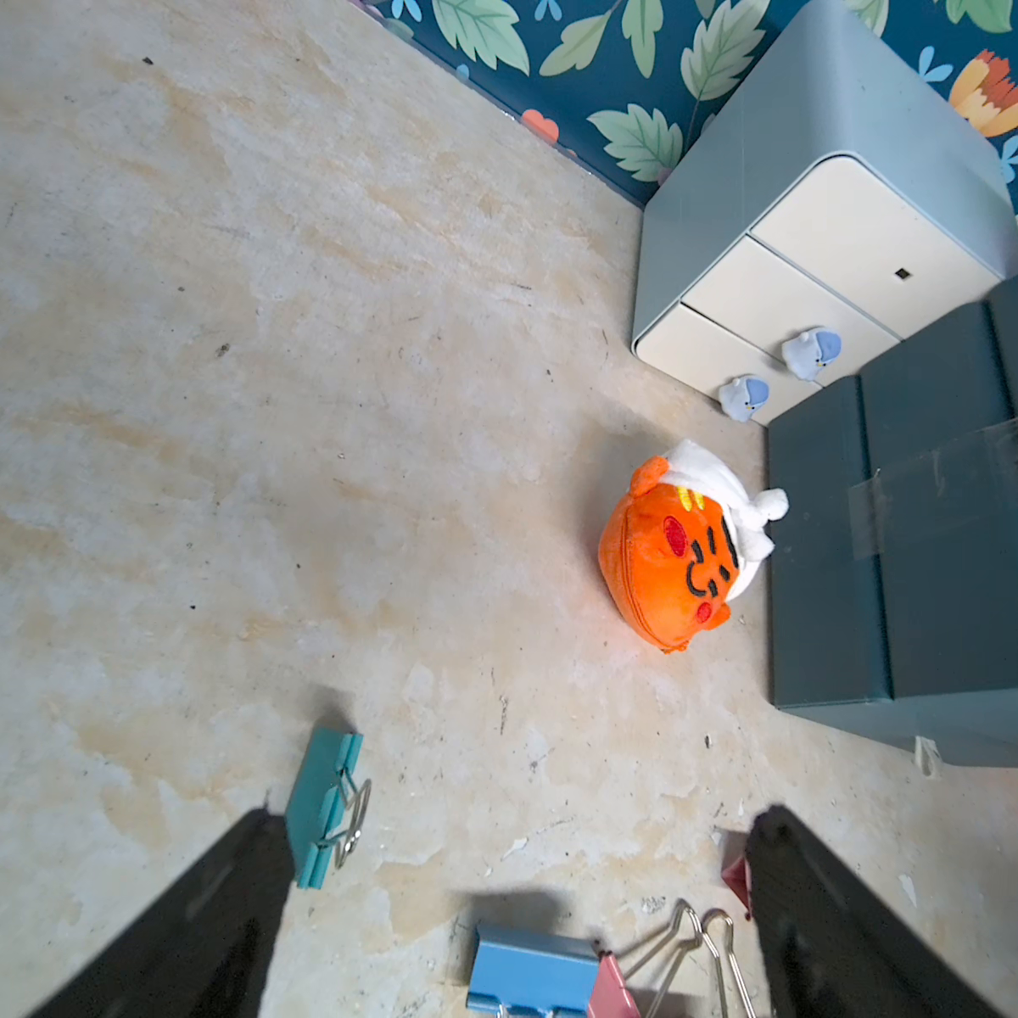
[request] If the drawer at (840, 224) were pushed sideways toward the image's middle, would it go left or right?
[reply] left
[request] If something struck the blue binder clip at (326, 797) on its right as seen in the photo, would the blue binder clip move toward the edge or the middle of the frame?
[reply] the edge
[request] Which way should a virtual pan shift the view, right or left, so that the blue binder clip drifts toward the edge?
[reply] right
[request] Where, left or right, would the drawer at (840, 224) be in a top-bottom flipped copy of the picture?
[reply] right
